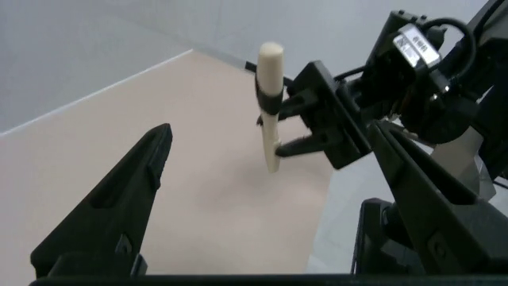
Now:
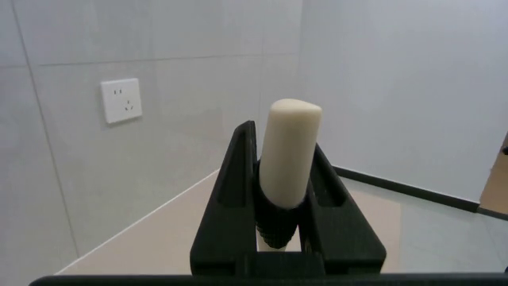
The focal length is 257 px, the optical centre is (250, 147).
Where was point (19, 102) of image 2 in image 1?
out of view
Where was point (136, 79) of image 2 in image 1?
out of view
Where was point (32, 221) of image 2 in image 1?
out of view
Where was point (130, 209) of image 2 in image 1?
[56, 100]
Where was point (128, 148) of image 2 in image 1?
[42, 20]
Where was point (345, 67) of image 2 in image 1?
out of view
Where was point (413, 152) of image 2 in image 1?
hidden
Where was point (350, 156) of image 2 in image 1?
hidden
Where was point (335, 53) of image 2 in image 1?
out of view
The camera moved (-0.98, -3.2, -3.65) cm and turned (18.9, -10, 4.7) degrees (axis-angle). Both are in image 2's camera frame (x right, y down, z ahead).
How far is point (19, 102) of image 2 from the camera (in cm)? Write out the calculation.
Same point in image 1: out of view, so can't triangulate
Depth by eye ~ 38.5 cm
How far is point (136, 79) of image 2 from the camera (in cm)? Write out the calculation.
Same point in image 1: out of view, so can't triangulate
Depth by eye ~ 55.3 cm
